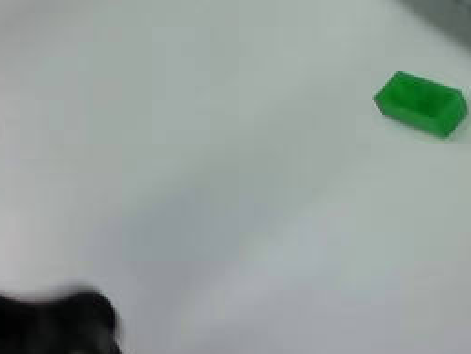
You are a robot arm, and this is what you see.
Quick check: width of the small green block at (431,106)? ~1.8 centimetres.
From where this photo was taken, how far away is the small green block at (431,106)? ~39.0 centimetres.
